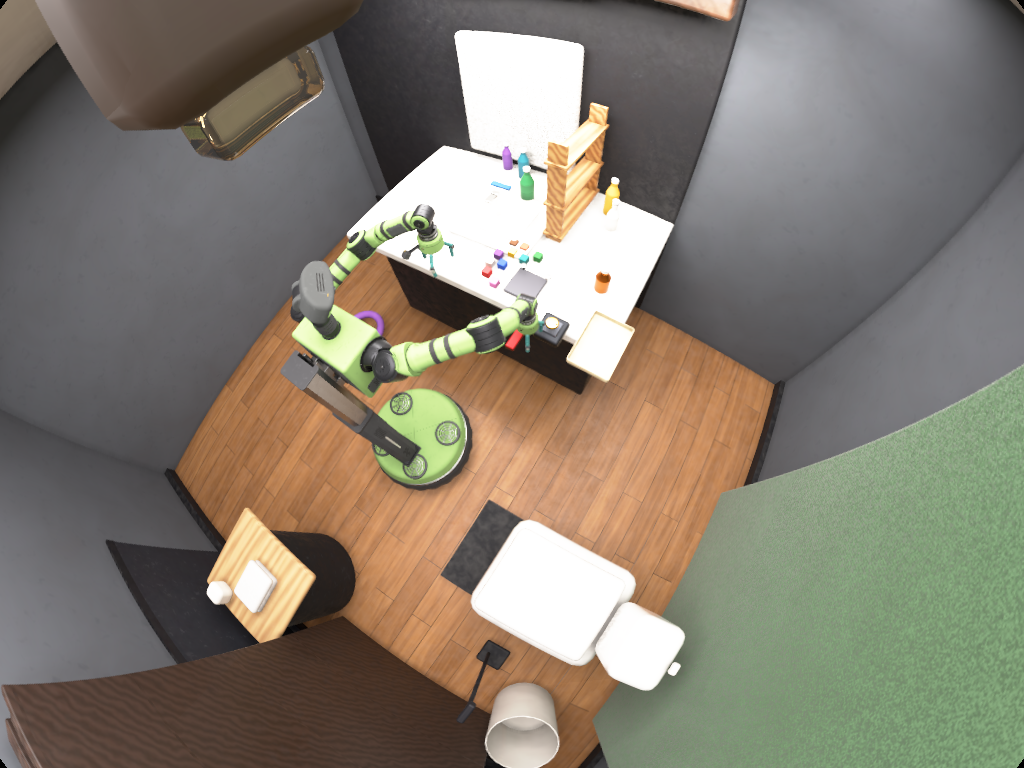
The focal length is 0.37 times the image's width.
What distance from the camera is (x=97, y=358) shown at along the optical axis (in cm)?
132.1

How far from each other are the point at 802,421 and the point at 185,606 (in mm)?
3400

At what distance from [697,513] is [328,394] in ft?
6.595

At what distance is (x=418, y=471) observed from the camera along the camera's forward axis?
191.9 centimetres

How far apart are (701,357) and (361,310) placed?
2.408 meters

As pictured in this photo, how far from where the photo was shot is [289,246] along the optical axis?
2.454 m

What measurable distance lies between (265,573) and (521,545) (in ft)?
3.817

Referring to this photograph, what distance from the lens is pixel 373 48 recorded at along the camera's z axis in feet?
4.950

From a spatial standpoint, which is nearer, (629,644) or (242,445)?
(629,644)

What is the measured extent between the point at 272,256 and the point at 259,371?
87.3 centimetres

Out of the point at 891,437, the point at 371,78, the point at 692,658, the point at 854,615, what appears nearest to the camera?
the point at 854,615

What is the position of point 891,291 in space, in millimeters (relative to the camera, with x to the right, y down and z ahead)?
(1791, -437, 1129)

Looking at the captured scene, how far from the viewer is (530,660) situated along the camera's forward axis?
5.631 ft

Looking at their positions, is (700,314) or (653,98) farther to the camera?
(700,314)

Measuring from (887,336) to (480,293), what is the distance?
6.238 feet

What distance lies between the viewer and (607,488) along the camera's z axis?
2068mm

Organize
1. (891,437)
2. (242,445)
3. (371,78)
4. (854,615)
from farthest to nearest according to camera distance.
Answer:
(242,445), (371,78), (891,437), (854,615)

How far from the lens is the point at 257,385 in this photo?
242.8cm

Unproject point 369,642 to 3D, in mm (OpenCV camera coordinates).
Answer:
(-803, 1457, 1710)

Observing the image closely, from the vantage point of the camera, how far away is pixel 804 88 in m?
0.778

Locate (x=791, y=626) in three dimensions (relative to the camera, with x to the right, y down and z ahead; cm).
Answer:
(84.8, 73.6, 77.4)

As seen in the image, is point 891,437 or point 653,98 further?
point 653,98

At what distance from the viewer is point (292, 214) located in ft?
7.608
